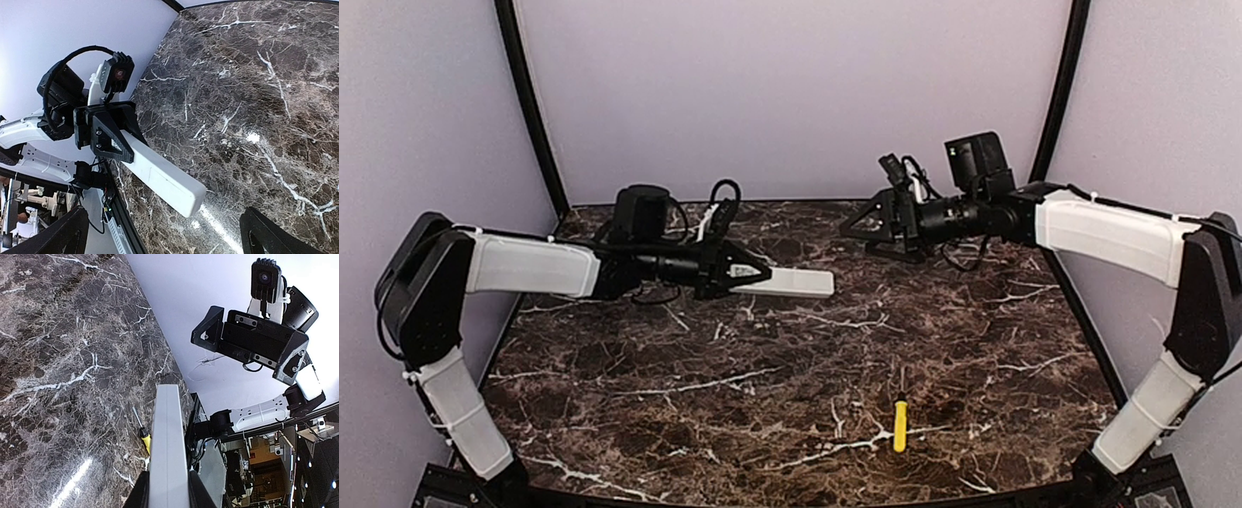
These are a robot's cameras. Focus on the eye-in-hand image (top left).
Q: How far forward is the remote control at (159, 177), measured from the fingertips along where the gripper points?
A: 3.1 in.
